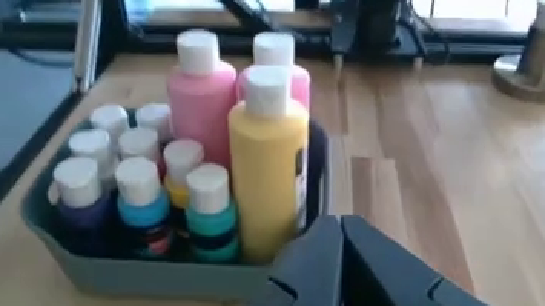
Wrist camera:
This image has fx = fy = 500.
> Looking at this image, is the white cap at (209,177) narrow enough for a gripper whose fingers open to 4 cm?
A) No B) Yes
B
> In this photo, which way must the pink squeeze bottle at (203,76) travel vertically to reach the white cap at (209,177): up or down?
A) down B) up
A
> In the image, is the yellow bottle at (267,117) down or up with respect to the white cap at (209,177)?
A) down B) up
B
